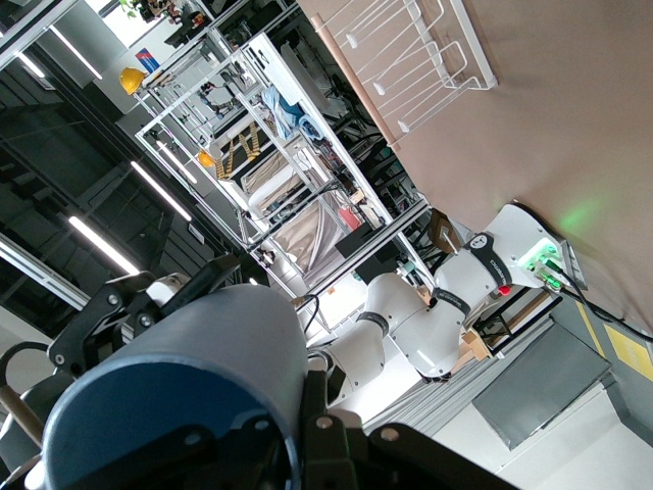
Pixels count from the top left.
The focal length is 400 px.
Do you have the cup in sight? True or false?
True

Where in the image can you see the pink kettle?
I can't see the pink kettle here.

